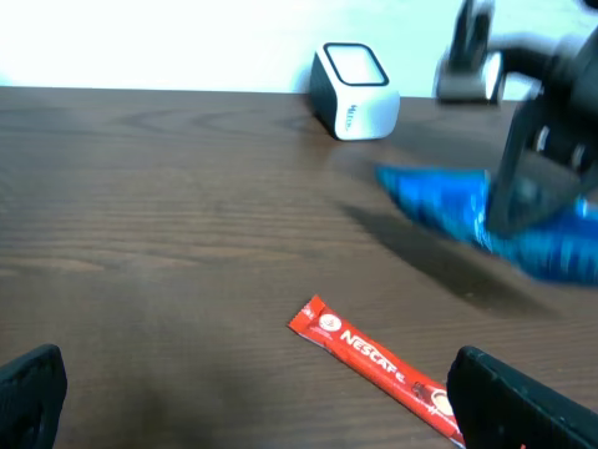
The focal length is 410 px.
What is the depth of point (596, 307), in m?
0.334
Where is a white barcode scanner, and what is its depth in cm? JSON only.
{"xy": [355, 97], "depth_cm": 48.2}
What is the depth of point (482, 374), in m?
0.082
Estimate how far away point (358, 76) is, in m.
0.501
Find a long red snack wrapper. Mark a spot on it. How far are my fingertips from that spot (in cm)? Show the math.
Where the fingertips would meet: pixel (250, 368), depth: about 9.5 cm
Long red snack wrapper: pixel (319, 324), depth: about 28.2 cm
Ahead = object depth - fingertip depth = 28.2 - 9.5 = 18.7 cm
Right of the fingertips: about 4.6 cm
Down from the fingertips: about 3.5 cm
Distance = sqrt(ahead^2 + right^2 + down^2) = sqrt(18.7^2 + 4.6^2 + 3.5^2) = 19.6 cm
